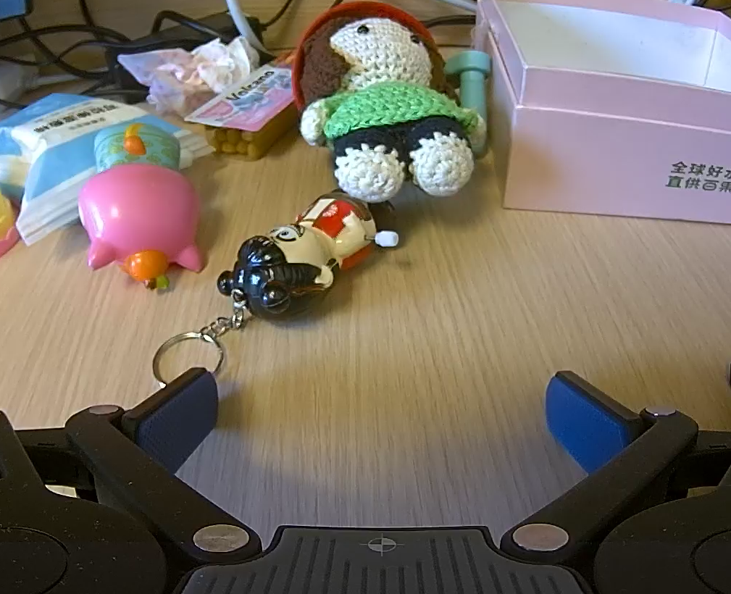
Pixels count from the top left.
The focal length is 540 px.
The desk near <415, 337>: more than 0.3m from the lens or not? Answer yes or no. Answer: No
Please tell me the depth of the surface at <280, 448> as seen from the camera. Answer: About 0.151m
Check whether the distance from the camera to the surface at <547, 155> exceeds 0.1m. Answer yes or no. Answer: Yes
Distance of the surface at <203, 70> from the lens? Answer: About 0.295m
